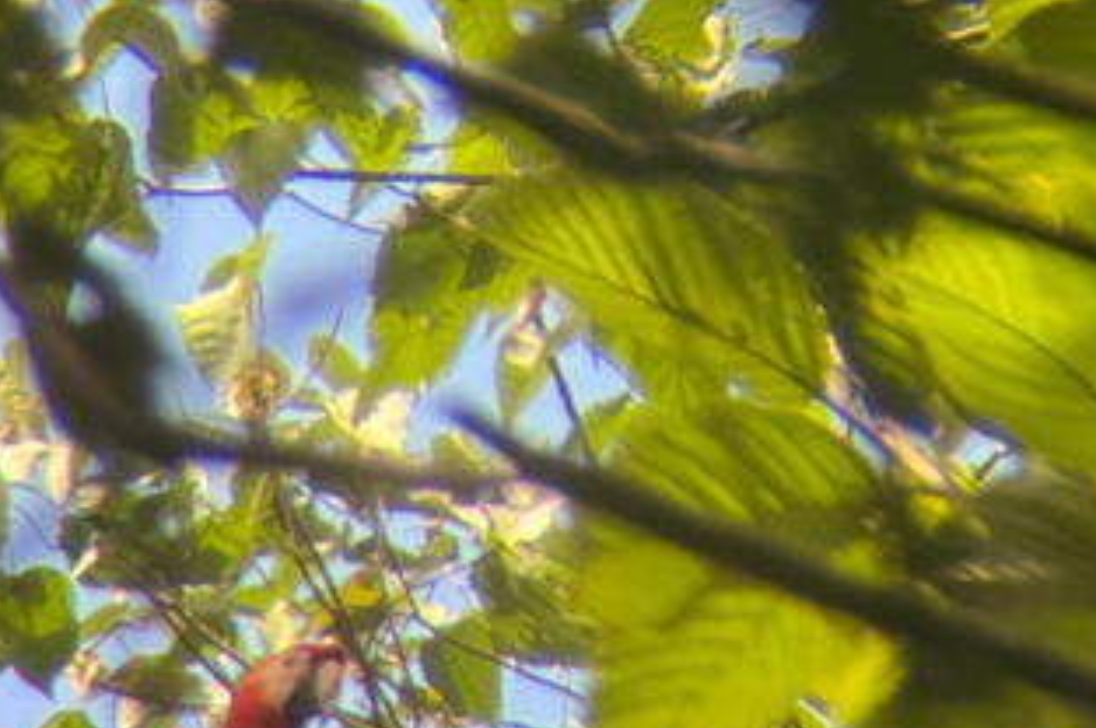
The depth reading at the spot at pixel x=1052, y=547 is 6.6 feet.
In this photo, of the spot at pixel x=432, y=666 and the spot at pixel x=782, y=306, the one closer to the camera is the spot at pixel x=782, y=306.
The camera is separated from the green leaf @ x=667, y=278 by 6.9 feet.
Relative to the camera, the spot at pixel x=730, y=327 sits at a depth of 6.9 feet.
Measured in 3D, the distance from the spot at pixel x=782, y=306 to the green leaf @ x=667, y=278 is 0.3 feet.
